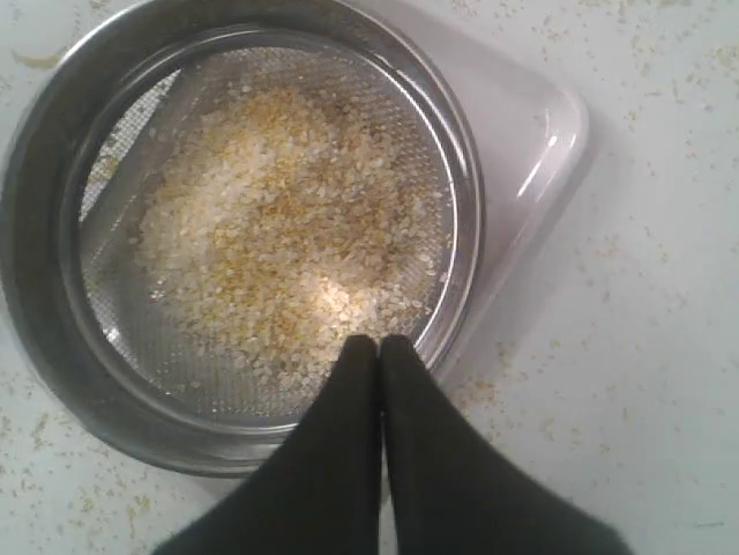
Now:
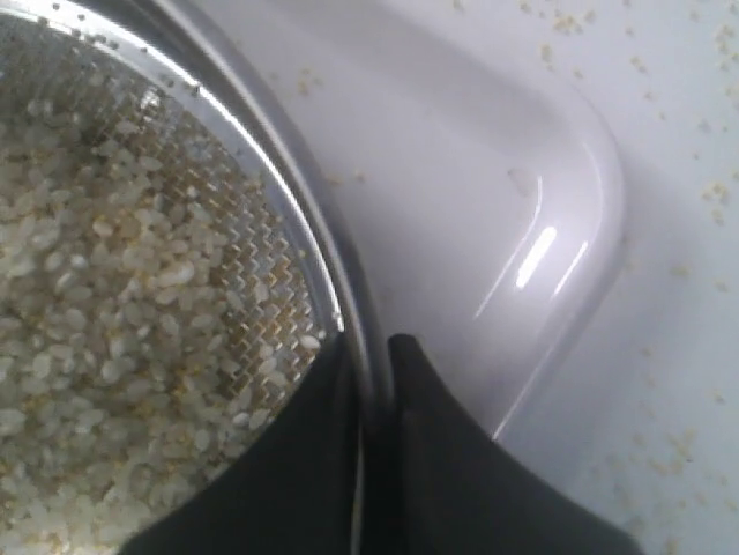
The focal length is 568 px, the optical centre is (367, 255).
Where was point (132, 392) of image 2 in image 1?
[357, 210]
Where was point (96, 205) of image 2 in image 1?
[342, 132]
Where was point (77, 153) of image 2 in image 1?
[334, 110]
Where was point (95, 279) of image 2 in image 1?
[344, 160]
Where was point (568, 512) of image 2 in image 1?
on the gripper
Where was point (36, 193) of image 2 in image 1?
[315, 126]
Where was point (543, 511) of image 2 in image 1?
on the gripper
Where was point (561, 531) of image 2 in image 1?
on the gripper
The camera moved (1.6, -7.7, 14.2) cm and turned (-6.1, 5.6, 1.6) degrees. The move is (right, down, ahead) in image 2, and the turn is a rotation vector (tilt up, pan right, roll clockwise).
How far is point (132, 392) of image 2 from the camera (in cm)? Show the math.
In image 1: (357, 210)
Lens distortion: small
Without the rotation = (357, 210) rotated by (6.1, -5.6, -1.6) degrees = (298, 149)
Disparity in y = 149 - 392 = -243 px
Pixels from centre = 149 - 255 = -106 px
Depth = (focal length * move down - pixels from centre * move ahead) / disparity = (568 * (-7.7) - (-106) * 14.2) / (-243) = (-4373.6 - (-1505.2)) / (-243) = -2868.4 / (-243) = 11.8 cm
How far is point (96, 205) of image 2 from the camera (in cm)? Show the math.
In image 1: (342, 132)
Lens distortion: small
Without the rotation = (342, 132) rotated by (6.1, -5.6, -1.6) degrees = (280, 67)
Disparity in x = 280 - 96 = 184 px
Pixels from centre = 280 - 367 = -87 px
Depth = (focal length * move right - pixels from centre * move ahead) / disparity = (568 * 1.6 - (-87) * 14.2) / 184 = (908.8 - (-1235.4)) / 184 = 2144.2 / 184 = 11.7 cm
